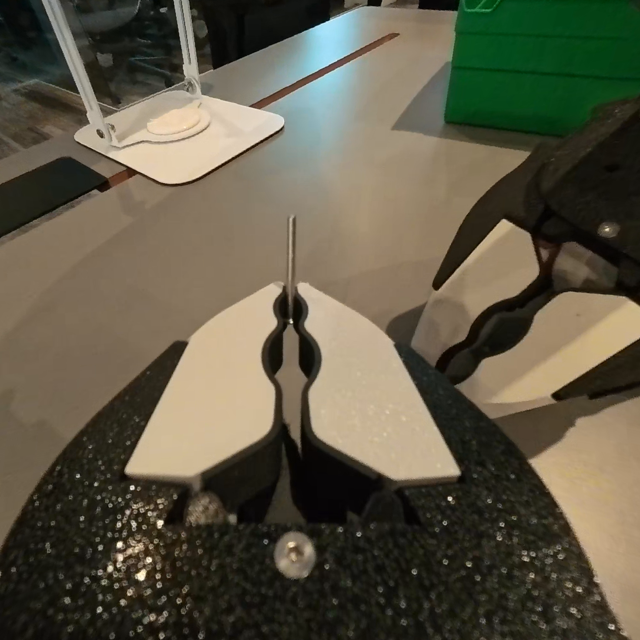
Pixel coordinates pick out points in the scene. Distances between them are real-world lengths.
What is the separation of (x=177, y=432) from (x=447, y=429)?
0.06 meters

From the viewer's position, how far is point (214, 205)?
0.30 meters

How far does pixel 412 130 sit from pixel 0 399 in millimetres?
411

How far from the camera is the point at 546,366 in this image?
142 mm

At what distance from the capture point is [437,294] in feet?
0.56

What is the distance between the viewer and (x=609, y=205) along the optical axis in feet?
0.44

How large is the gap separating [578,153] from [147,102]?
1.647 feet

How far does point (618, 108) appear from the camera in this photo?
136 mm

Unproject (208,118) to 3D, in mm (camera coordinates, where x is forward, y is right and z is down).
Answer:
(394, -133, -236)

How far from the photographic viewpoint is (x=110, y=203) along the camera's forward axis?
12.10 inches

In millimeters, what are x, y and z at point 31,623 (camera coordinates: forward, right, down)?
(41, -36, 37)

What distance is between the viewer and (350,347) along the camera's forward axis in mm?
96

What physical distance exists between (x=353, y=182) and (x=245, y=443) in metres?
0.29

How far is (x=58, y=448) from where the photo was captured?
0.17 m

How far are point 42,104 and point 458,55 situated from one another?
3.20m

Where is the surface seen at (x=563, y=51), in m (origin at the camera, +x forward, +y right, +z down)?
(0.292, 0.191, -0.214)

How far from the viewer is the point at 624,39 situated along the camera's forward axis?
27.2cm

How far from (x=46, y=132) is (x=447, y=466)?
2873mm
